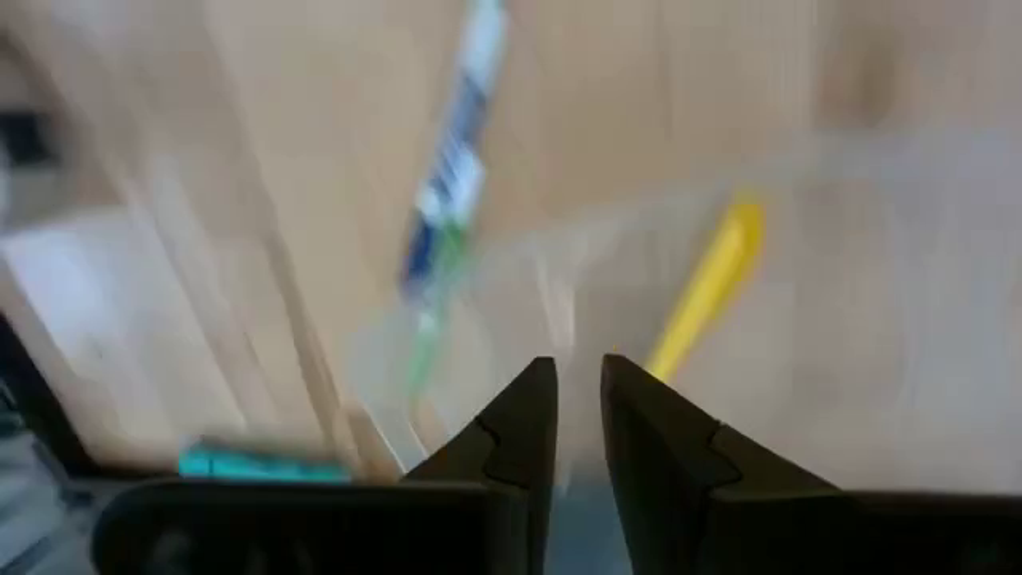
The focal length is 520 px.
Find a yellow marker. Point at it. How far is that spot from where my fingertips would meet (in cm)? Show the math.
Where the fingertips would meet: at (563, 384), depth ~ 11.0 cm
Yellow marker: at (725, 264), depth ~ 21.2 cm
Forward = object depth - fingertip depth = 21.2 - 11.0 = 10.2 cm
Right of the fingertips ~ 7.6 cm
Down from the fingertips ~ -3.1 cm
Distance = sqrt(forward**2 + right**2 + down**2) = sqrt(10.2**2 + 7.6**2 + (-3.1)**2) = 13.1 cm
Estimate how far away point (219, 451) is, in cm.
33.5
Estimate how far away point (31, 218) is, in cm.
28.5
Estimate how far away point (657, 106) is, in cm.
19.4
